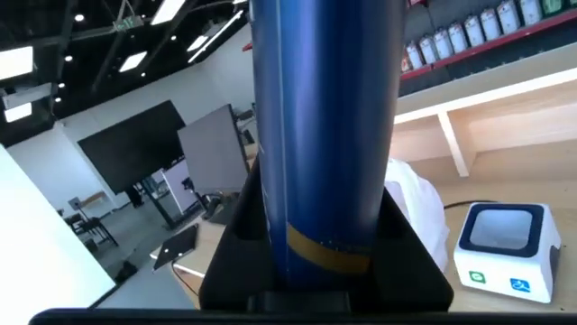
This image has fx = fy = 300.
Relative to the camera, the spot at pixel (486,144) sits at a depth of 66.6 cm.
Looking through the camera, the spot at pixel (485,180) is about 59.2 cm away.
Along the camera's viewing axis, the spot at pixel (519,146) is 61.9 cm out.
